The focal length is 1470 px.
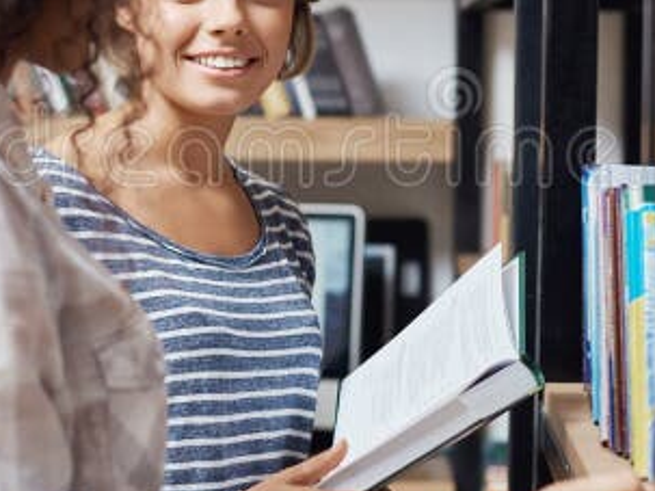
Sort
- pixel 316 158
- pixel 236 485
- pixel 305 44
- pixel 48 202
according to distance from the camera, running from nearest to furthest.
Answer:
pixel 48 202 → pixel 236 485 → pixel 305 44 → pixel 316 158

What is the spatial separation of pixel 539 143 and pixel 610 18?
5.14 feet

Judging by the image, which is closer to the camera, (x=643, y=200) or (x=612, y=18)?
(x=643, y=200)

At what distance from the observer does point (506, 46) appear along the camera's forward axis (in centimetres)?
301

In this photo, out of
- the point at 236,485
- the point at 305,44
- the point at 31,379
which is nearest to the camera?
the point at 31,379

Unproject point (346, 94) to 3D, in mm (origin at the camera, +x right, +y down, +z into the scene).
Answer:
(37, -287, 2773)

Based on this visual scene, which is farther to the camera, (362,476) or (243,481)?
(243,481)

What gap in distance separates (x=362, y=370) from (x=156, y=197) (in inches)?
13.2

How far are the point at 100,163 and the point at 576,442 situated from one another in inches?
26.6

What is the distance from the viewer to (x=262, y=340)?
60.5 inches

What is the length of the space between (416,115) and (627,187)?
1.92 metres

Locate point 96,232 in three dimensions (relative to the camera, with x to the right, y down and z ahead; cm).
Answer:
(-24, -1, 153)

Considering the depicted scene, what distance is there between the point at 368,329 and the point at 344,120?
1.46 ft

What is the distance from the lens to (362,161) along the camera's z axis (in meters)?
2.85

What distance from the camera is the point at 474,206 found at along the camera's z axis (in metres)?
2.92

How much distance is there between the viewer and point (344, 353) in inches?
108

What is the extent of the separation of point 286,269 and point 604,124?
1.48m

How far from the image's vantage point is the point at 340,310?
274 cm

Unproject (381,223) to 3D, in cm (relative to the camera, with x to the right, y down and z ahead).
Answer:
(11, -4, 296)

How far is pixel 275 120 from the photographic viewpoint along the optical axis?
2.71m

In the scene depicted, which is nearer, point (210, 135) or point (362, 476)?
point (362, 476)

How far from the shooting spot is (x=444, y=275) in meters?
3.13

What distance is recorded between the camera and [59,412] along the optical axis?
0.89 meters
